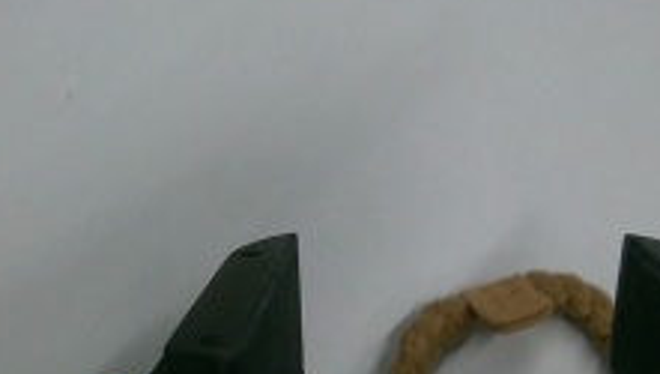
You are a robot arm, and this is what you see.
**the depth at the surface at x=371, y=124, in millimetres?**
169 mm

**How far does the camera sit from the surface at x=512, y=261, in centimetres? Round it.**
15 cm

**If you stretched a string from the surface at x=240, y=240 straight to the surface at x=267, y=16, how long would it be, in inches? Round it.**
3 in

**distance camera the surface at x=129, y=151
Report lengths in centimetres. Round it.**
16 cm

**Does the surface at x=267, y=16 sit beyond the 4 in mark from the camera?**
yep

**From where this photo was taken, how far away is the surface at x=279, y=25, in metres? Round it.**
0.18 m

